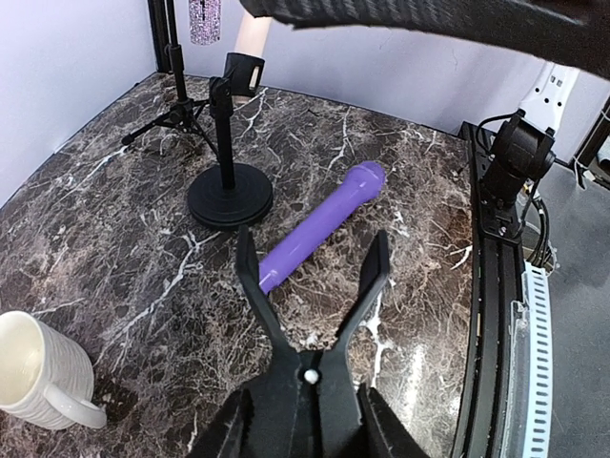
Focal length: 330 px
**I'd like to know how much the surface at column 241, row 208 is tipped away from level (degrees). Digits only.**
5

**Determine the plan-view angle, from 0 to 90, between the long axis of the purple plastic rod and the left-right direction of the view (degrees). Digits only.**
47

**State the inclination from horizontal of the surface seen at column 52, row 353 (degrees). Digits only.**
85

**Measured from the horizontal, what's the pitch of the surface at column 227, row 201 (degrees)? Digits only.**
4

